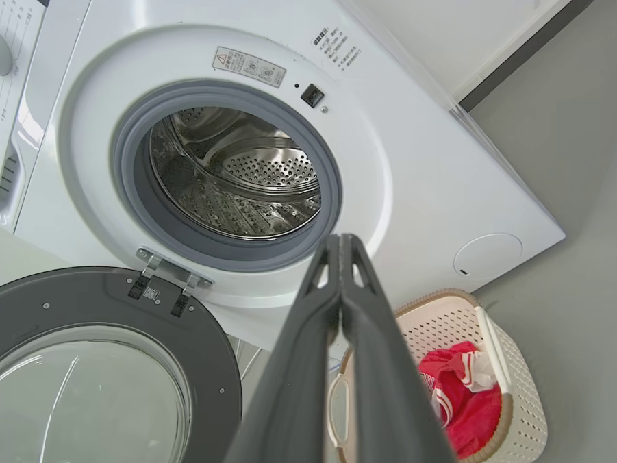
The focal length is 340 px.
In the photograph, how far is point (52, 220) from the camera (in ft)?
1.86

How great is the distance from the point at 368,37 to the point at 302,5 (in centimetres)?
7.6

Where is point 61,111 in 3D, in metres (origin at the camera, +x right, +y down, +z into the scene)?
(-0.314, -0.152, 0.444)

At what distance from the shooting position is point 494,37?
84.6cm

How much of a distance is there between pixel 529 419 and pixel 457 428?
4.23 inches

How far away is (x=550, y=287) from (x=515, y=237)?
11.1 cm

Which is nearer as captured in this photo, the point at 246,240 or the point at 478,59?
the point at 246,240

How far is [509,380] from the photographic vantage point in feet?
1.25

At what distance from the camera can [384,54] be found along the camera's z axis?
1.194ft

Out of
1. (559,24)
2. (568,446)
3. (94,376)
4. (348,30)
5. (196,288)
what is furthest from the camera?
(559,24)

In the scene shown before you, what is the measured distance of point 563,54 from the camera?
76.5 centimetres

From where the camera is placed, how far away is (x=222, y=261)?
2.081 ft

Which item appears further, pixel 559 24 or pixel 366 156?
pixel 559 24

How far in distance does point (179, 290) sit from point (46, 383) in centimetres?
21.9

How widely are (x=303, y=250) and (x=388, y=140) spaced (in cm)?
25.1

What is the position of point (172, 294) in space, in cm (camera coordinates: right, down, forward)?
(-23.9, 11.1, 61.7)

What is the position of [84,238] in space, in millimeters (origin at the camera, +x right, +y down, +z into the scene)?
(-374, 11, 590)

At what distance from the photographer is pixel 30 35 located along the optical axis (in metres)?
0.39

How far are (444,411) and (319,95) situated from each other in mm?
455

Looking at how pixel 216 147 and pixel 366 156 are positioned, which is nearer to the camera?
pixel 366 156

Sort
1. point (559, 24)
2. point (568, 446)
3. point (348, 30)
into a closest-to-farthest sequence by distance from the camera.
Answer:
point (348, 30) < point (568, 446) < point (559, 24)

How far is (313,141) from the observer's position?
0.46 metres

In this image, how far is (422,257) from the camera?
1.851 feet
